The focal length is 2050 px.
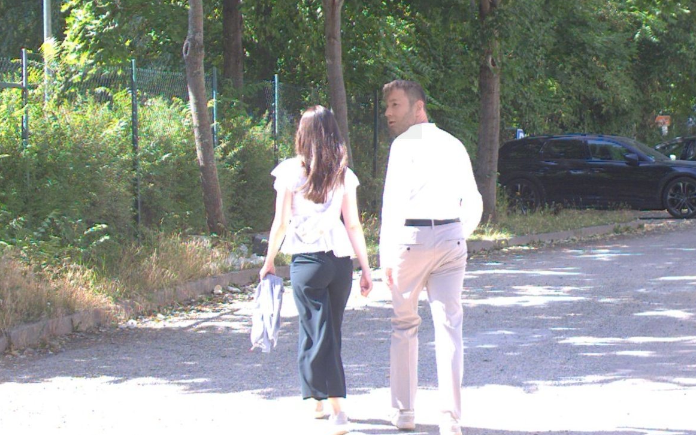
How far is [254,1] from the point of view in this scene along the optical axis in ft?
102

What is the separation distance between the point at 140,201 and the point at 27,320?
5567mm

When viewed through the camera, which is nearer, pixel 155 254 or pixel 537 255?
pixel 155 254

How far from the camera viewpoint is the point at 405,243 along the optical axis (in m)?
10.0

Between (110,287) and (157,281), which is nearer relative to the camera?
(110,287)

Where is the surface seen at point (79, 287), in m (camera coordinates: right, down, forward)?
(-2.02, 0.52, 15.54)

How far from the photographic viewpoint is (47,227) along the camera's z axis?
1723cm

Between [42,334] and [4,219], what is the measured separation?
310cm

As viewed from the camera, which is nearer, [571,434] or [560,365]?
[571,434]

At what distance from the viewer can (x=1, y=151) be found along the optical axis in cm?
1692

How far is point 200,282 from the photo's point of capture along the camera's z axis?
18107mm

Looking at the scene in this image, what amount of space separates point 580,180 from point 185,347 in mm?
21850

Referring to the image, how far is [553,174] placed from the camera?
35859mm

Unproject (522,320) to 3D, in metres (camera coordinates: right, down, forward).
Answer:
(1.38, 0.80, 16.19)

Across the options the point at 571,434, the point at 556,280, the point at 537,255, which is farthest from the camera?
the point at 537,255

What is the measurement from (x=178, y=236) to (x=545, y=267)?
454 cm

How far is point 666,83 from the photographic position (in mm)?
44867

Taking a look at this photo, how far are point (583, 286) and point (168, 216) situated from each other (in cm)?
456

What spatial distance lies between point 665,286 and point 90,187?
5285 millimetres

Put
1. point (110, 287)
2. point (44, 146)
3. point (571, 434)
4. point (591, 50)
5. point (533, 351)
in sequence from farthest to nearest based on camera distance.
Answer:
point (591, 50) > point (44, 146) > point (110, 287) > point (533, 351) > point (571, 434)

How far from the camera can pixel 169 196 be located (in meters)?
20.9

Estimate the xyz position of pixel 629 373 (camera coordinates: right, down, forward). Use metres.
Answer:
(1.75, 0.96, 12.74)

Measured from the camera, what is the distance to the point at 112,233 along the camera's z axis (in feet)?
57.8
